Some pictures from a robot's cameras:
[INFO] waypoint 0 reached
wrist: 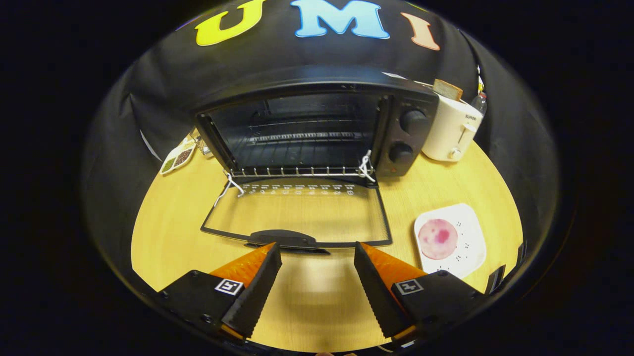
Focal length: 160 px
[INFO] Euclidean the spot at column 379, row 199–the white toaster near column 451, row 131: 22 cm
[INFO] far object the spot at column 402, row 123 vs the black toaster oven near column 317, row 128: the black toaster oven near column 317, row 128
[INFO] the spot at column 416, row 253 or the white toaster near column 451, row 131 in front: the spot at column 416, row 253
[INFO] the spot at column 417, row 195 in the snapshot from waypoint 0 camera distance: 25 cm
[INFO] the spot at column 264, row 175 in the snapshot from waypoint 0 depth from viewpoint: 25 cm
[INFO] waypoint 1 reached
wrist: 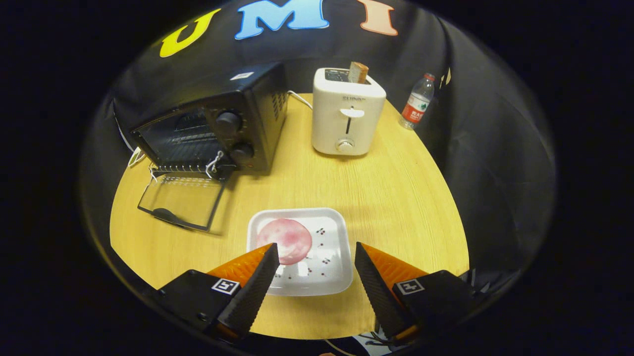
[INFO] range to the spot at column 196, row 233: 21 cm
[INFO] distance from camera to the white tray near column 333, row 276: 18 cm
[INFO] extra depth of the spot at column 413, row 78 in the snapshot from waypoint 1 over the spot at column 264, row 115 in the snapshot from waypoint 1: 25 cm
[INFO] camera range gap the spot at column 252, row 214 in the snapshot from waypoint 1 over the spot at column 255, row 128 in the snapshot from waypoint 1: 5 cm
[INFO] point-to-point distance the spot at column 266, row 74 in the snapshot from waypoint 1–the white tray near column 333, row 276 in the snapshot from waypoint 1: 36 cm
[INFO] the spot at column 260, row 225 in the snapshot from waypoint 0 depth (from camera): 22 cm
